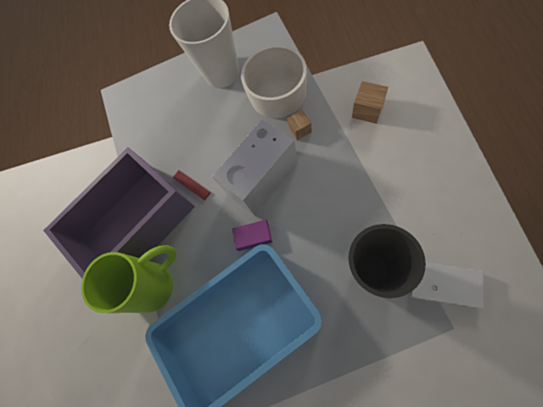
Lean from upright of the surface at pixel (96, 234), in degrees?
roughly 90°
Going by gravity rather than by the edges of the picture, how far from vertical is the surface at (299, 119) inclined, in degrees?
roughly 90°
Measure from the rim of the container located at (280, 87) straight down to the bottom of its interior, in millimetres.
roughly 49 mm
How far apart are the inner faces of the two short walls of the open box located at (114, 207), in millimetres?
roughly 148 mm
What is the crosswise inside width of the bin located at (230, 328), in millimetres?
roughly 112 mm
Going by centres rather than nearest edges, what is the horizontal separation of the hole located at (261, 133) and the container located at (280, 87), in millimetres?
roughly 117 mm
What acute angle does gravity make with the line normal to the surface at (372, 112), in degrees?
roughly 90°
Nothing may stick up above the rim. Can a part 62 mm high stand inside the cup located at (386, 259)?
yes
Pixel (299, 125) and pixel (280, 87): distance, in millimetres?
roughly 96 mm
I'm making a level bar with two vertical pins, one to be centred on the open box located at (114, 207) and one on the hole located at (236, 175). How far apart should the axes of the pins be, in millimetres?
roughly 183 mm
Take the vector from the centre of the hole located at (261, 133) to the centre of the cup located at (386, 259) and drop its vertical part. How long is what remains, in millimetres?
roughly 224 mm
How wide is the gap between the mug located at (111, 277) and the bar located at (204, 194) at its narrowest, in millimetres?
roughly 91 mm
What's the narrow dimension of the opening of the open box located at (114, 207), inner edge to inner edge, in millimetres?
roughly 94 mm
